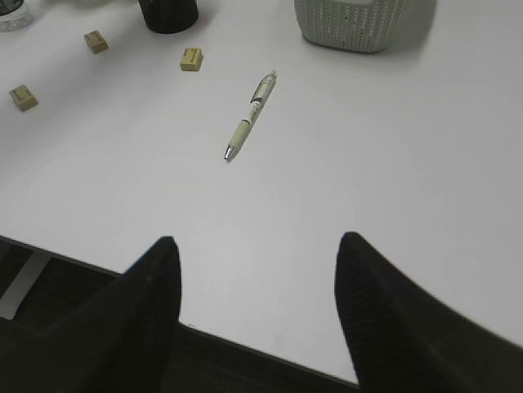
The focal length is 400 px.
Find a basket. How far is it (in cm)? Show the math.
Pixel: (349, 24)
Edges: (300, 26), (399, 26)
Size in pixels = 399 − 300 = 99 px
Physical size ≈ 11.7 cm
Distance from the camera = focal length × physical size ÷ size in pixels = 400 × 11.7 ÷ 99 = 47.3 cm
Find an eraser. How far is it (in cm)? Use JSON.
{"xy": [193, 56], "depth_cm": 50.6}
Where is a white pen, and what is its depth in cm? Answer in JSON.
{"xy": [262, 93], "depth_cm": 47.0}
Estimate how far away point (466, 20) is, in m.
0.526
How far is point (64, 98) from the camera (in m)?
0.494
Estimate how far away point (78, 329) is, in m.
0.073
